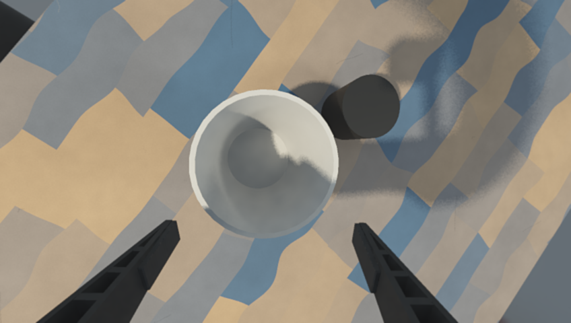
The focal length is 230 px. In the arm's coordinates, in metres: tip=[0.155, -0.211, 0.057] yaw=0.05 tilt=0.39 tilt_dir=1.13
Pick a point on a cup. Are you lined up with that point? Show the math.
Cup: at (263, 163)
Going straight down, the gripper lands at: (258, 205)
Gap right in the picture ≈ 0.007 m
Gap up in the picture ≈ 0.030 m
Picture right, in the arm's axes = (cos(yaw), sin(yaw)) = (cos(0.05), sin(0.05)) = (0.999, 0.050)
Picture up, in the arm's axes = (-sin(yaw), cos(yaw)) = (-0.050, 0.999)
Move = gap right × picture right + gap up × picture up = 0.007 × (0.999, 0.050) + 0.030 × (-0.050, 0.999) = (0.005, 0.030) m
New position = tip + move = (0.155, -0.211) + (0.005, 0.030) = (0.160, -0.181) m
Distance to move = √(0.005² + 0.030²) = 0.030 m
Lined up (within 0.02 m)? 0.030 ≥ 0.02, so no
